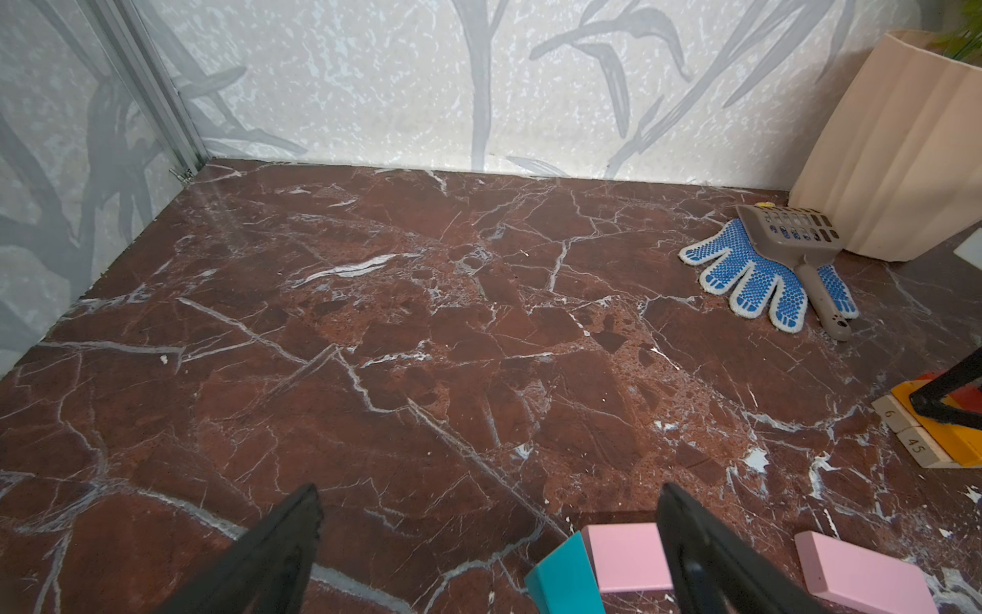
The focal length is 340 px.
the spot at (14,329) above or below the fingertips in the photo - above
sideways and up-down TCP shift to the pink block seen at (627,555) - right 80 mm, down 120 mm
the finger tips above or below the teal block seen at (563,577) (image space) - above
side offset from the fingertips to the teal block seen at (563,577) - right 39 mm
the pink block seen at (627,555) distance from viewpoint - 196 mm
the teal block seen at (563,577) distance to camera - 174 mm
